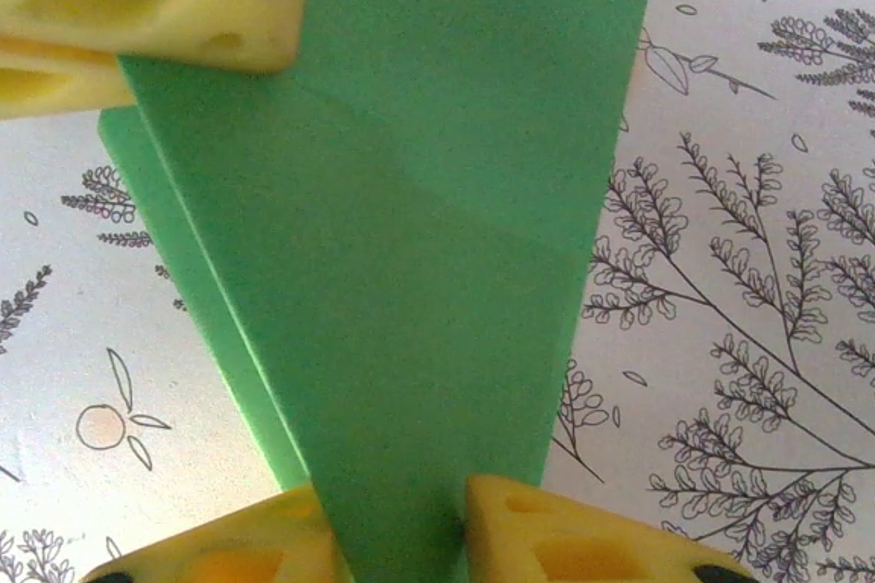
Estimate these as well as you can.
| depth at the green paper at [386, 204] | 9 centimetres |
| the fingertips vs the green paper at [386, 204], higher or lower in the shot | lower |
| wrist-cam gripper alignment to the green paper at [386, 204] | left by 0 centimetres, then up by 5 centimetres |
